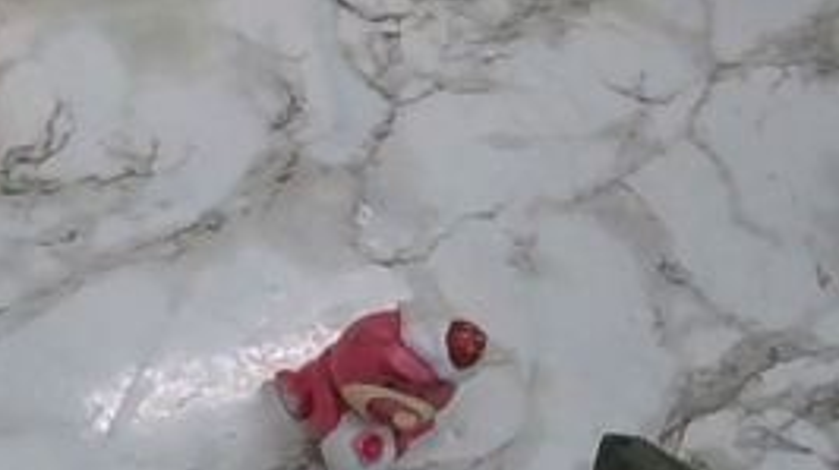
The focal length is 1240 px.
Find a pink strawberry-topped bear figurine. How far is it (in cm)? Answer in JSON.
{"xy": [373, 392], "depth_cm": 34.6}
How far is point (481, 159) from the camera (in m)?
0.434
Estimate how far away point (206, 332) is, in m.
0.381
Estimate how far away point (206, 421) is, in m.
0.373
